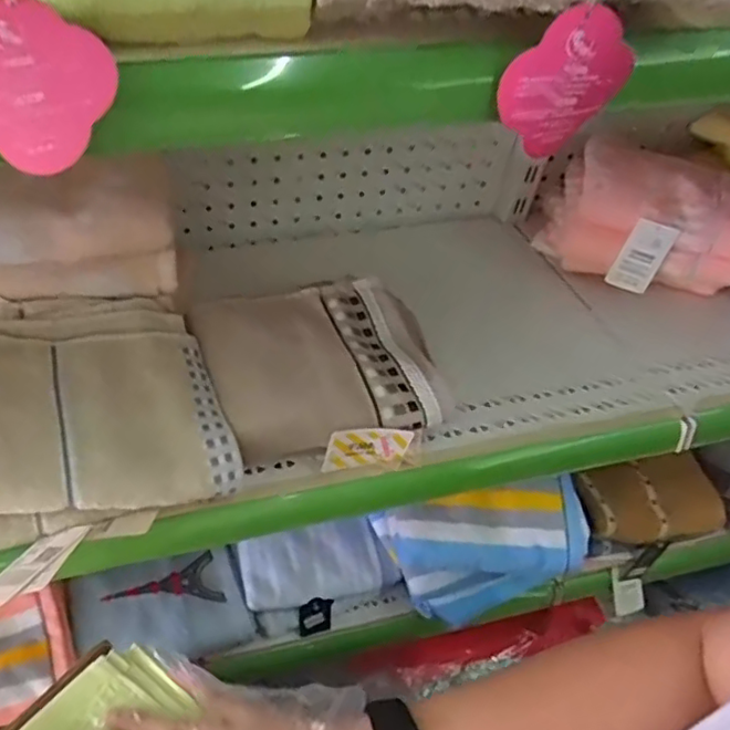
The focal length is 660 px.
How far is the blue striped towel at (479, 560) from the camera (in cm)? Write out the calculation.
Edge pixels: (401, 576), (585, 514)
True size: about 21.7 cm
Size in pixels = sqrt((585 - 401)^2 + (576 - 514)^2) = 194 px
Distance from the camera = focal length * true size / size in pixels = 660 * 21.7 / 194 = 73.8 cm
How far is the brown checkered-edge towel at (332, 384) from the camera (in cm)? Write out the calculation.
Edge pixels: (213, 388), (424, 341)
True size: about 17.8 cm
Size in pixels = sqrt((424 - 213)^2 + (388 - 341)^2) = 216 px
Distance from the camera = focal length * true size / size in pixels = 660 * 17.8 / 216 = 54.4 cm
